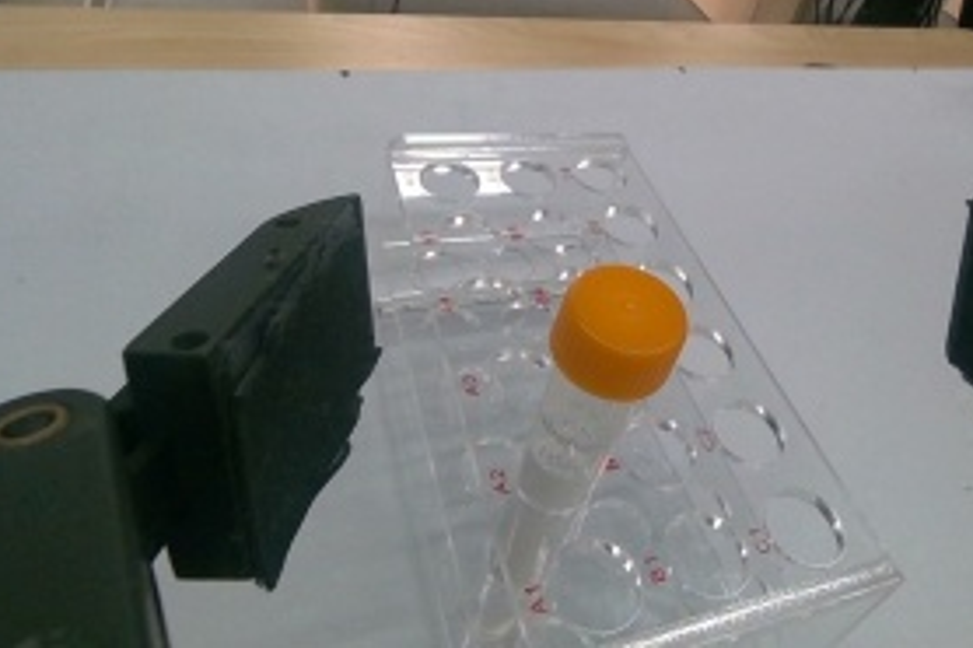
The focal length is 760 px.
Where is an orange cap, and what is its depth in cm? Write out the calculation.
Location: (617, 338)
Edge pixels: (596, 395), (642, 270)
Apparent size = sqrt((642 - 596)^2 + (395 - 270)^2) = 133 px
Physical size ≈ 2.2 cm
Depth = focal length * physical size / apparent size = 760 * 2.2 / 133 = 12.6 cm
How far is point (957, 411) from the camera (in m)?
0.295
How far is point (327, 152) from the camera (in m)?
0.331
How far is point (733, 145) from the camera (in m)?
0.411
